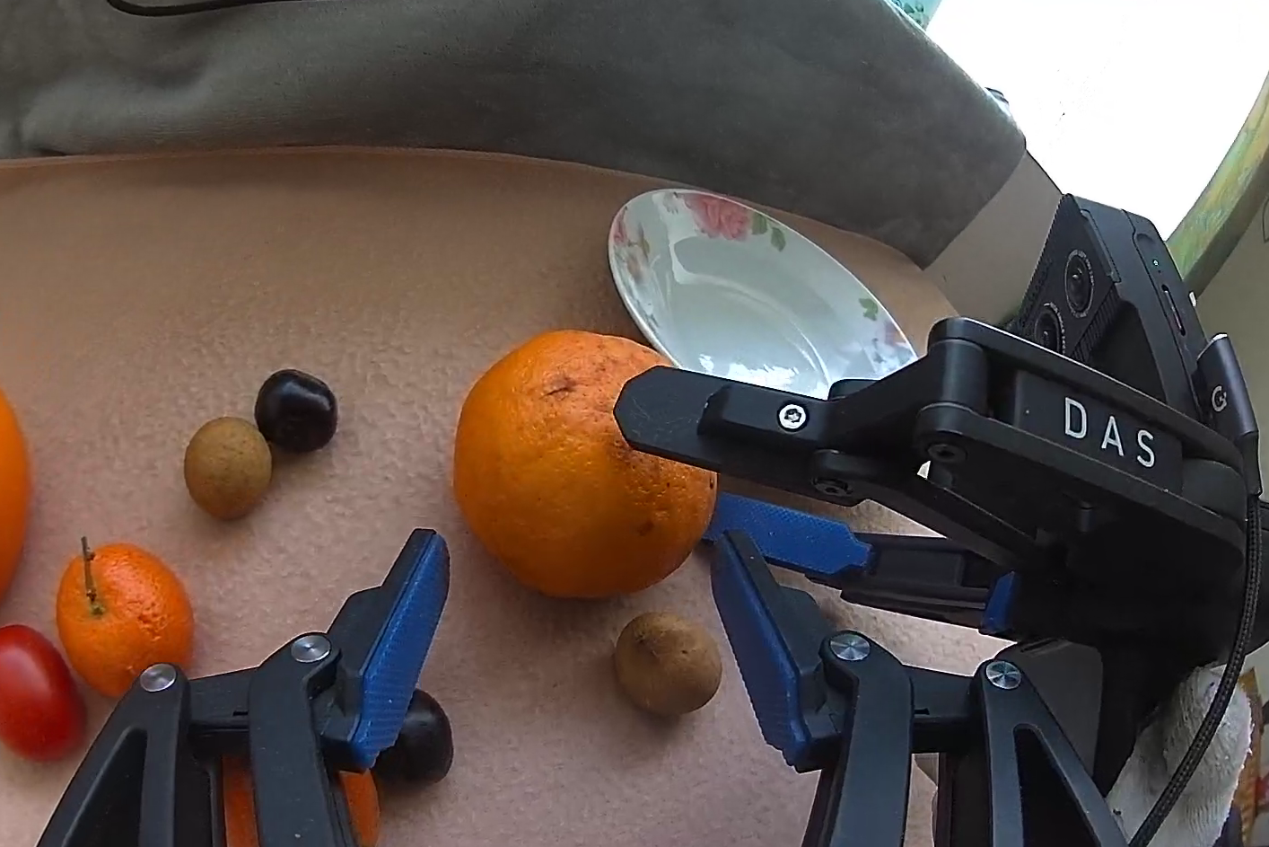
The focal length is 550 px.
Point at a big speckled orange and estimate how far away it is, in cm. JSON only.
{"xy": [575, 466], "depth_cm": 11.8}
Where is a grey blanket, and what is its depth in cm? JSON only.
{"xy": [413, 52], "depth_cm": 18.7}
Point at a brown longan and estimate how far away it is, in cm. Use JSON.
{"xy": [668, 664], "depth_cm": 12.5}
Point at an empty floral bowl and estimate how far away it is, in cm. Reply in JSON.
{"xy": [773, 312], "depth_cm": 28.1}
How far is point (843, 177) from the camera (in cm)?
34.8
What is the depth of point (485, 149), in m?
0.253
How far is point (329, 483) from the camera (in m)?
0.145
